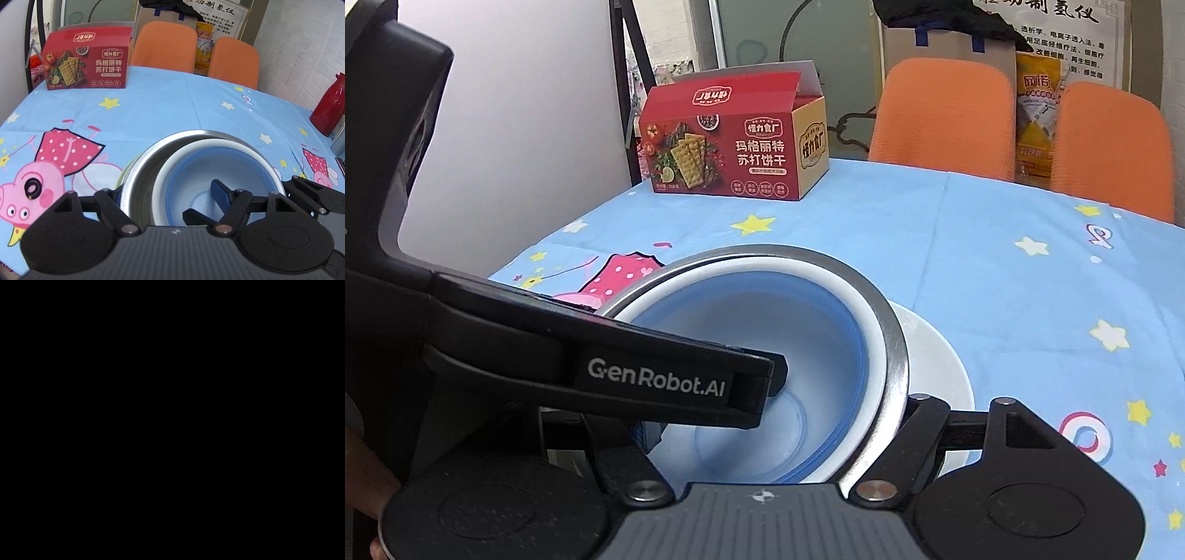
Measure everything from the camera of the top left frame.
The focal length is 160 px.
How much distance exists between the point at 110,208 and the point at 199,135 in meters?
0.109

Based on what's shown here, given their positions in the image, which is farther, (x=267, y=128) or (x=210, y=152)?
(x=267, y=128)

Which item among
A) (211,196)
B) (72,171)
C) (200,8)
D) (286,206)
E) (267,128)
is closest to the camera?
(286,206)

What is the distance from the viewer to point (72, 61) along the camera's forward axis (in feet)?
0.922

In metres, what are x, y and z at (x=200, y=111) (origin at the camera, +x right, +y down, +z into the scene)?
(0.051, -0.072, 0.360)

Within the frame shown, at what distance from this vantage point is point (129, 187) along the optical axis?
0.109 metres

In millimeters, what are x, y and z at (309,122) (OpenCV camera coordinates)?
(594, -96, 538)

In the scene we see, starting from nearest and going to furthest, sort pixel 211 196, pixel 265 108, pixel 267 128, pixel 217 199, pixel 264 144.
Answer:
pixel 217 199 → pixel 211 196 → pixel 264 144 → pixel 267 128 → pixel 265 108

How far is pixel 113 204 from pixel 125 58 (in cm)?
33.7

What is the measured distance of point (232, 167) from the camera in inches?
5.91

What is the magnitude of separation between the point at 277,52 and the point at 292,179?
120.4 centimetres

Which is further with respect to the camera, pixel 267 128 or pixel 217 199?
pixel 267 128

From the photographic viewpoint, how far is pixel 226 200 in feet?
0.361

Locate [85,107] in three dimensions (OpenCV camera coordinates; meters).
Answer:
(-0.191, -0.073, 0.289)

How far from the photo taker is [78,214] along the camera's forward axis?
0.061 meters

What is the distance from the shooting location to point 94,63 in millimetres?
302

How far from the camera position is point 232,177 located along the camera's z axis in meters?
0.154

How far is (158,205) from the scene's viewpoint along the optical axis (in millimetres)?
103

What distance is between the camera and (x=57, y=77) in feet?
0.965

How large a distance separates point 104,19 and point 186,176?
1549 millimetres

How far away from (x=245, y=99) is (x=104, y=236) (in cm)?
51.9

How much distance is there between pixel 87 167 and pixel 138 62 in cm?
81.3
